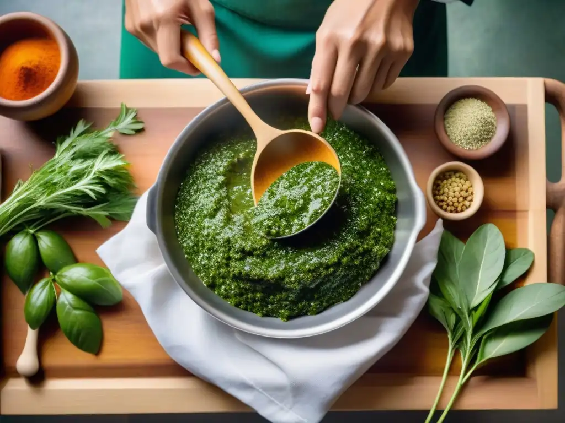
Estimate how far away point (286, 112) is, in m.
0.625
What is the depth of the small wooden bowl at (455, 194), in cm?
65.9
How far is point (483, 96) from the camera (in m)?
0.663
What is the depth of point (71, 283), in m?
0.663
